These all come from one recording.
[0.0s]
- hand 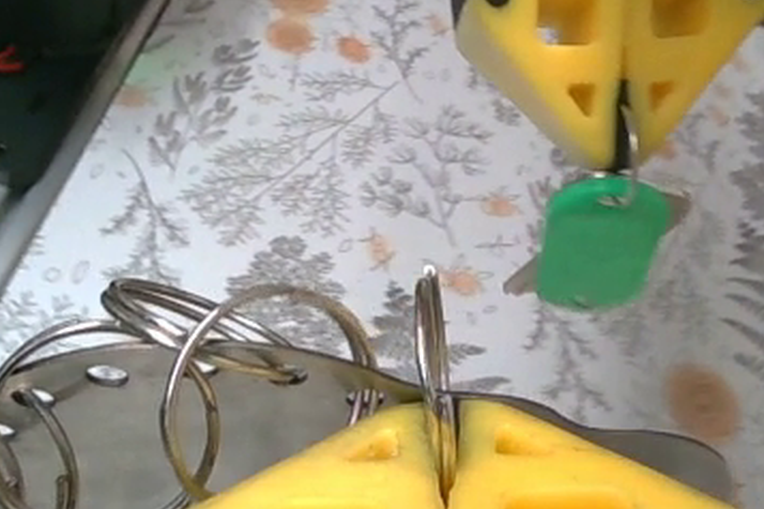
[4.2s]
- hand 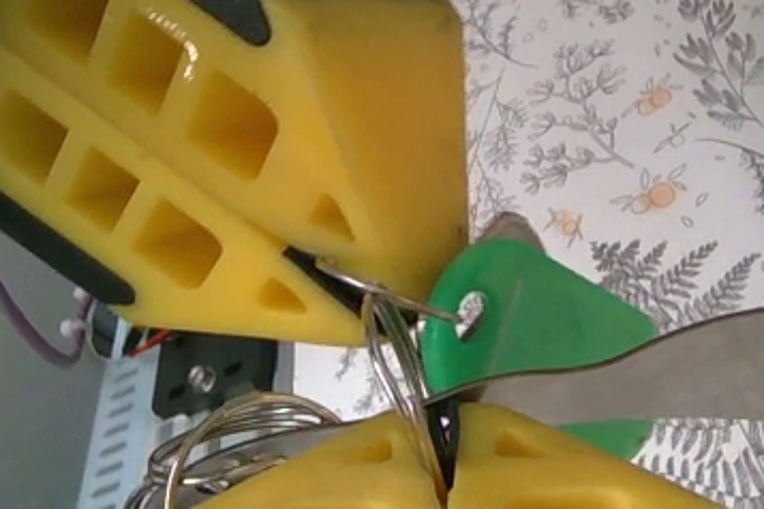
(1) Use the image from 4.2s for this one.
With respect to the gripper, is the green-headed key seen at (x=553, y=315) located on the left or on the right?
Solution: Right.
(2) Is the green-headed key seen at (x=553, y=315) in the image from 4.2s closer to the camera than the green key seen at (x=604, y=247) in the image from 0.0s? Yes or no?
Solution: Yes.
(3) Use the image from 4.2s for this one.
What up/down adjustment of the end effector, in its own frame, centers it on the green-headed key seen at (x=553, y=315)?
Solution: 7 mm up.
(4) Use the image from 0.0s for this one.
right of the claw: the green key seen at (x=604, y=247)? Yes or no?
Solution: Yes.
